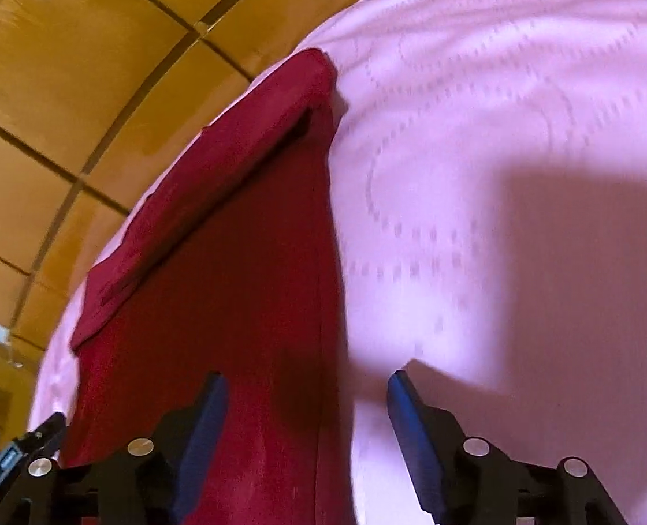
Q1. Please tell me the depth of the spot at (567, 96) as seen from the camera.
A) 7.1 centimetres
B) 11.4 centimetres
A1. B

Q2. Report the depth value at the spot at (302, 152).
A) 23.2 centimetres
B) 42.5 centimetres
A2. A

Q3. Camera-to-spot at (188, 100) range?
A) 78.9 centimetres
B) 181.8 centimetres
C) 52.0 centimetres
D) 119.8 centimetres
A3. C

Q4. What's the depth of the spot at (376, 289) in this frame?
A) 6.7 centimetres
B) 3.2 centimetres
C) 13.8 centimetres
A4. C

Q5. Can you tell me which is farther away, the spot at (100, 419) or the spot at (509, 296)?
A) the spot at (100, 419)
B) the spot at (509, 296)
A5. A

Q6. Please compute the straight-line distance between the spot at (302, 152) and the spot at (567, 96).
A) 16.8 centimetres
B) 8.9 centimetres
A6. A

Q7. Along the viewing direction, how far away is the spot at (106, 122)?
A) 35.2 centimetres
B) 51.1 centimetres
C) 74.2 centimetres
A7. B

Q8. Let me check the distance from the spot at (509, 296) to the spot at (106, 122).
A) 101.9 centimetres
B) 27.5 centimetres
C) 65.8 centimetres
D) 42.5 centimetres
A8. C

